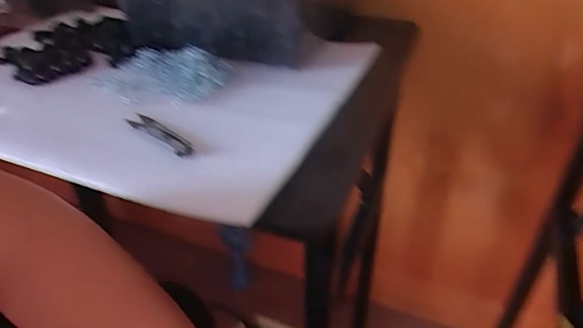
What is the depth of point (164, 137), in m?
0.424
